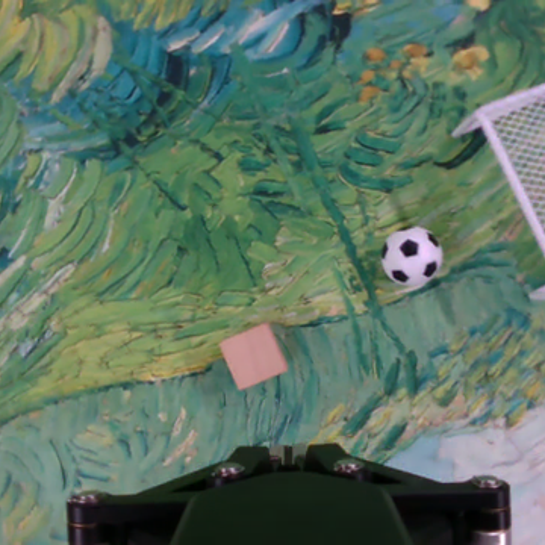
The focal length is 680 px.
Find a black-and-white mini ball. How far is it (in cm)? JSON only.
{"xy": [411, 250], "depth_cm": 39.0}
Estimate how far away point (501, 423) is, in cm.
42.3
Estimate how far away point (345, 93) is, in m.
0.425
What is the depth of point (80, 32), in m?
0.425
